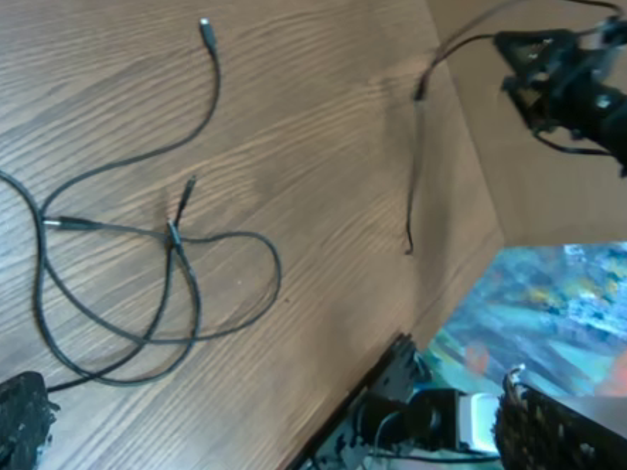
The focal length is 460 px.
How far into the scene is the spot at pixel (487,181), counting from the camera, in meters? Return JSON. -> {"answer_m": 0.971}
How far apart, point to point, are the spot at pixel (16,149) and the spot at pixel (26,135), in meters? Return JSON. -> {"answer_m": 0.016}
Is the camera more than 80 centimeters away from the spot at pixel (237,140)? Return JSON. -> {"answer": false}
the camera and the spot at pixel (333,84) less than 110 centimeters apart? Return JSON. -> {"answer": true}
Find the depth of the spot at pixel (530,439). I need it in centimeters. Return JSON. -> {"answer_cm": 8.7}
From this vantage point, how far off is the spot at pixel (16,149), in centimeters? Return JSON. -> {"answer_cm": 37.9}
